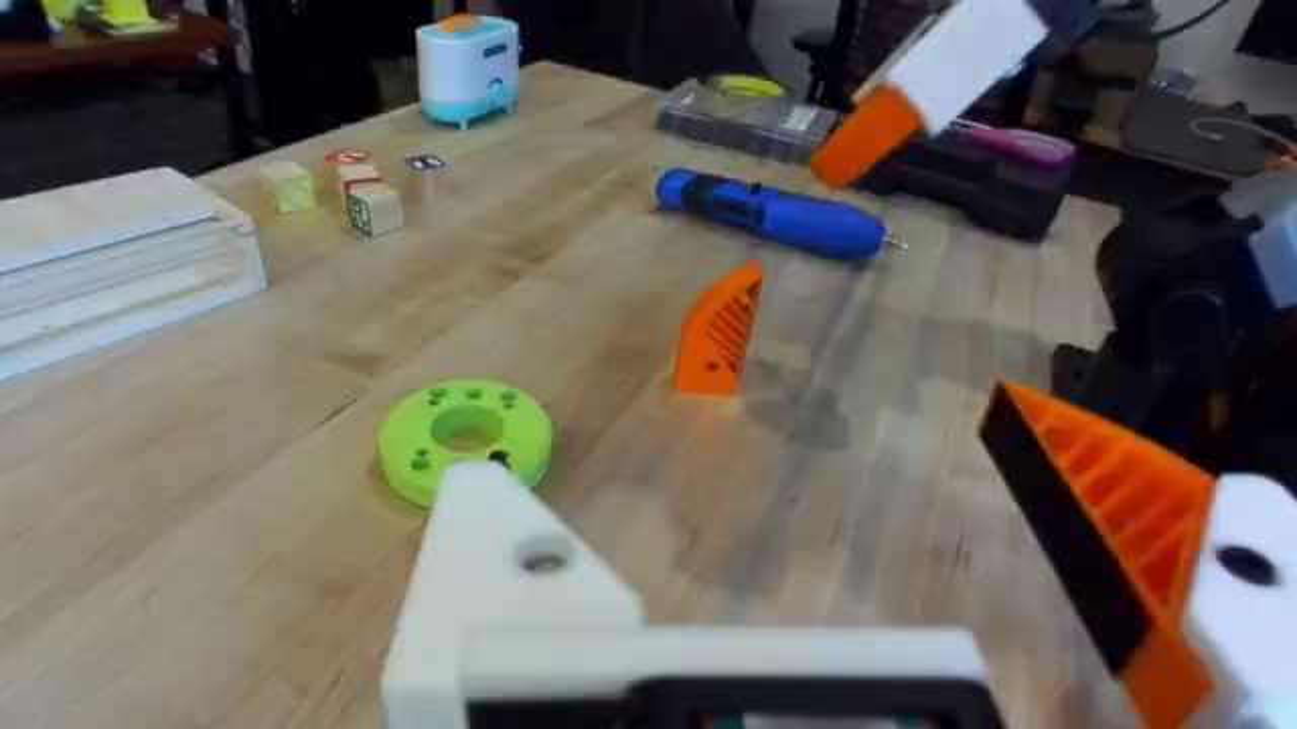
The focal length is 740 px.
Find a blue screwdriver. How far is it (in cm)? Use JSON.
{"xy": [831, 229], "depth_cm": 62.3}
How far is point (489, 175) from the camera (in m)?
0.708
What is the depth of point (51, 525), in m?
0.333
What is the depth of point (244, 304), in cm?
48.7
